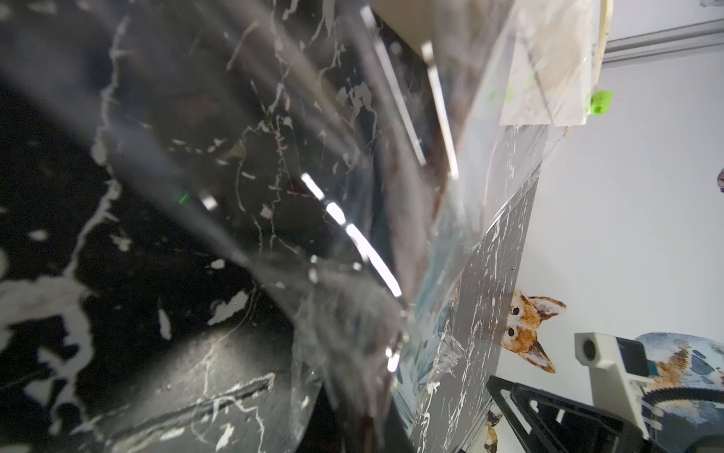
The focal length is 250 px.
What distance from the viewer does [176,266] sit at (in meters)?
0.08

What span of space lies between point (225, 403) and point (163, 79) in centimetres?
10.9

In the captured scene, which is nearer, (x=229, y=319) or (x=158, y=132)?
(x=158, y=132)

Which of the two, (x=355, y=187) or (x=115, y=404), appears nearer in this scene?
(x=115, y=404)

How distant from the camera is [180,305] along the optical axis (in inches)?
3.27

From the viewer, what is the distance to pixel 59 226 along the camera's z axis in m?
0.06

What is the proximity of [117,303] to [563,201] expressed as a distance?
27.54 inches

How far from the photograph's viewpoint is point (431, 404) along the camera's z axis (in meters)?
0.28

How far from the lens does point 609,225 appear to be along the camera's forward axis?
0.49 meters

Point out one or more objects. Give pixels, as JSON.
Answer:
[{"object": "thin transparent plastic wrap", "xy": [353, 204]}]

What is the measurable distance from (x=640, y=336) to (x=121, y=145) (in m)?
0.74

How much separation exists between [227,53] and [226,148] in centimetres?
2.7

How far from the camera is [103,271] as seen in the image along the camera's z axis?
0.224ft

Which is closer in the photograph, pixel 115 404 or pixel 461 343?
pixel 115 404

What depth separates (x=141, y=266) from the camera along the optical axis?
7.4cm

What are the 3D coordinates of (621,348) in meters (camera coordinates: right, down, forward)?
(0.265, 0.117, 0.250)

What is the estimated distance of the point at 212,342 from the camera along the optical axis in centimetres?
9.3

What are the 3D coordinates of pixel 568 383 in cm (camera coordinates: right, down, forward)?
(43.9, 31.0, 51.7)
